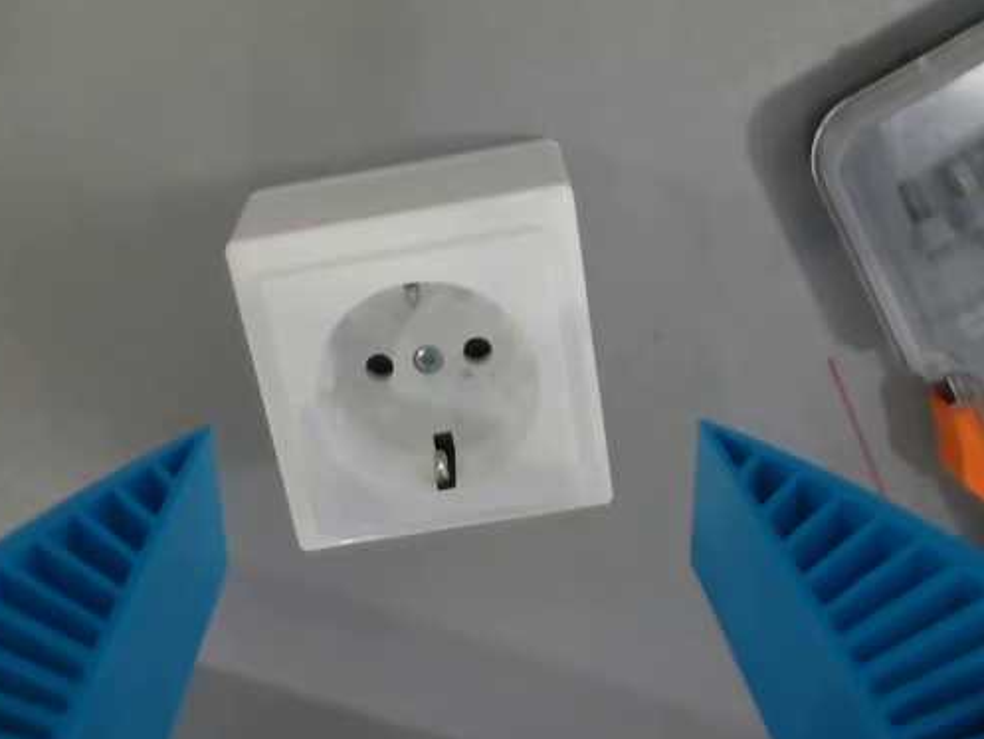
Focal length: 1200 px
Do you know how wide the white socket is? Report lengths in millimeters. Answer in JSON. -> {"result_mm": 58}
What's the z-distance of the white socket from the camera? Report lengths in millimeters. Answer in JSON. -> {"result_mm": 220}
